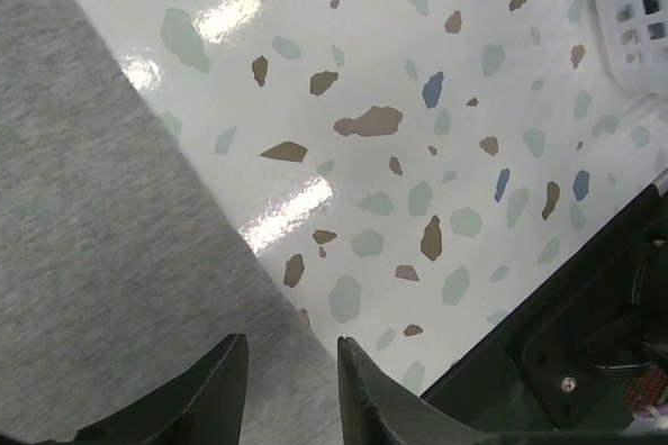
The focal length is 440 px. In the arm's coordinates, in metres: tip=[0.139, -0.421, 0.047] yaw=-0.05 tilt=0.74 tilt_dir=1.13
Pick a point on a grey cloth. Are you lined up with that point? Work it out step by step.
Grey cloth: pixel (99, 269)
Spot straight below the gripper: (265, 319)
Gap right in the image ≈ -0.061 m
Gap up in the image ≈ 0.024 m
Image right, in the arm's axes = (cos(yaw), sin(yaw)) = (cos(-0.05), sin(-0.05)) = (0.999, -0.050)
Image up, in the arm's axes = (-sin(yaw), cos(yaw)) = (0.050, 0.999)
Move = gap right × image right + gap up × image up = -0.061 × (0.999, -0.050) + 0.024 × (0.050, 0.999) = (-0.060, 0.027) m
Target = tip + move = (0.139, -0.421) + (-0.060, 0.027) = (0.079, -0.394) m
Length of the move = √((-0.060)² + 0.027²) = 0.066 m
Lined up (within 0.02 m)? 0.066 ≥ 0.02, so no
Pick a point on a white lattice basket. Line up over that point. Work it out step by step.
White lattice basket: pixel (634, 25)
Spot straight below the gripper: (265, 319)
Gap right in the image ≈ 0.167 m
Gap up in the image ≈ 0.126 m
Image right, in the arm's axes = (cos(yaw), sin(yaw)) = (cos(-0.05), sin(-0.05)) = (0.999, -0.050)
Image up, in the arm's axes = (-sin(yaw), cos(yaw)) = (0.050, 0.999)
Move = gap right × image right + gap up × image up = 0.167 × (0.999, -0.050) + 0.126 × (0.050, 0.999) = (0.173, 0.118) m
Target = tip + move = (0.139, -0.421) + (0.173, 0.118) = (0.312, -0.303) m
Length of the move = √(0.173² + 0.118²) = 0.209 m
Lined up to begin with (within 0.02 m)? 0.209 ≥ 0.02, so no
